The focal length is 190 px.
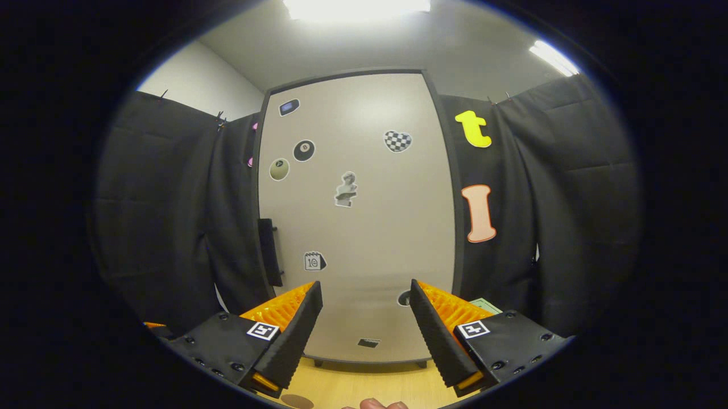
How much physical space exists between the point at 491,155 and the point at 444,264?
2.786ft

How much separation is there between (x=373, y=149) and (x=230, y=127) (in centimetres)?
129.4

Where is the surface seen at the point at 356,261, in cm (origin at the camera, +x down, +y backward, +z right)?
(10.3, -30.7, -1.6)

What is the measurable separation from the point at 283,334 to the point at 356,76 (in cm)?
48.0

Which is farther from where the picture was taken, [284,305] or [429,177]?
[429,177]

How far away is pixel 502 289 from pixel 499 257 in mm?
185

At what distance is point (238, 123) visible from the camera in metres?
0.926

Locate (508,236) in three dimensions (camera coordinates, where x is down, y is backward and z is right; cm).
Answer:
(14.3, -64.9, 67.0)

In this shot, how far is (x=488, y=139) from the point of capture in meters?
0.773

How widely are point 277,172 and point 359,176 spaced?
6.61 inches

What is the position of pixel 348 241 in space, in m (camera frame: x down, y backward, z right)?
(0.064, -0.309, -0.029)

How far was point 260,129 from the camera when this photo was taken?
336 millimetres

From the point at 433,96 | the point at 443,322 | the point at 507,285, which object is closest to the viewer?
the point at 443,322

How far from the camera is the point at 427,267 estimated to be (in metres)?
0.289

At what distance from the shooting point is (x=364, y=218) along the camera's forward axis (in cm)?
30.5

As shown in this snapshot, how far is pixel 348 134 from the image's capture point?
1.016 ft

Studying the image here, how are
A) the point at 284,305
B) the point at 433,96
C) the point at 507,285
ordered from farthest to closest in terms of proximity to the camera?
the point at 507,285
the point at 433,96
the point at 284,305

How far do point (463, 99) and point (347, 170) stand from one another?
1199 millimetres

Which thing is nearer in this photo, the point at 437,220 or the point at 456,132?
the point at 437,220

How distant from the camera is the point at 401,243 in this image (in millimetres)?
297

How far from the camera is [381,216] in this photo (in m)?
0.301

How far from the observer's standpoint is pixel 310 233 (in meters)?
0.317

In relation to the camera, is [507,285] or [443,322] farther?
[507,285]
